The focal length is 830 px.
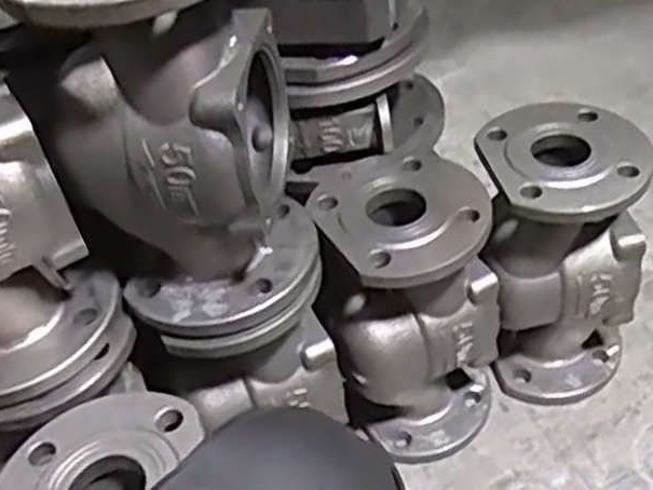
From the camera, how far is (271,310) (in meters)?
0.627

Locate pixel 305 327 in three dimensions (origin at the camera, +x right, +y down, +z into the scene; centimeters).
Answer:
(-1.7, 6.9, 69.5)

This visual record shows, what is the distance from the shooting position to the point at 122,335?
0.645m

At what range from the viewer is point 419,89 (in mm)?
884

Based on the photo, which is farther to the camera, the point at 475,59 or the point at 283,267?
the point at 475,59

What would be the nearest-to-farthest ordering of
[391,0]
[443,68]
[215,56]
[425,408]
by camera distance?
[215,56] < [391,0] < [425,408] < [443,68]

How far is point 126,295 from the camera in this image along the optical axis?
2.108 feet

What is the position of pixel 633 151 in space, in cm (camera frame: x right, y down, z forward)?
(26.6, -8.1, 71.2)

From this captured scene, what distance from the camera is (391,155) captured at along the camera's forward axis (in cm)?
75.8

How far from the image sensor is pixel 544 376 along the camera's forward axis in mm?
862

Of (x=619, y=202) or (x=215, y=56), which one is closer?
(x=215, y=56)

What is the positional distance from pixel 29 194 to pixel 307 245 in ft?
0.677

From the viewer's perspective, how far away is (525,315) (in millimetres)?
787

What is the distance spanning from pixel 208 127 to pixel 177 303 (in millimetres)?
169

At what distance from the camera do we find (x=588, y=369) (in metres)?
0.855

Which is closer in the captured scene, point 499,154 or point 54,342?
point 54,342

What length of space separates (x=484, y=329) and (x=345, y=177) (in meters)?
0.192

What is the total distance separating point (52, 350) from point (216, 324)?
0.386 ft

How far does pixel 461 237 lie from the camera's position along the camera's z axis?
67.9 centimetres

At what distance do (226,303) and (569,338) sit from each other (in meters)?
0.404

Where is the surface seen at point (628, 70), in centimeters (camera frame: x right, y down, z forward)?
(45.7, -26.4, 124.2)

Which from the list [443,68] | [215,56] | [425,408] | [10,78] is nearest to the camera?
[215,56]

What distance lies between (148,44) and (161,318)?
0.690 ft
